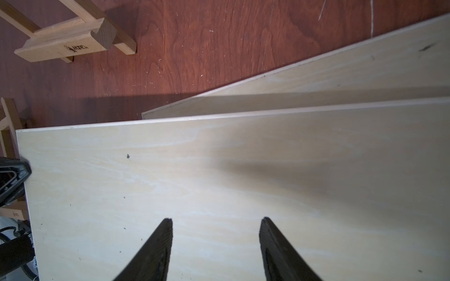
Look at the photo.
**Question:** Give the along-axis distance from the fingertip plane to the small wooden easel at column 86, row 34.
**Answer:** 4.9 in

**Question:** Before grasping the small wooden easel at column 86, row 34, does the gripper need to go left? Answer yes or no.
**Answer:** yes

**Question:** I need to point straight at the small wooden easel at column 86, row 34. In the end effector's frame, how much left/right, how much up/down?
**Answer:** 5.3 in left; 4.1 in up

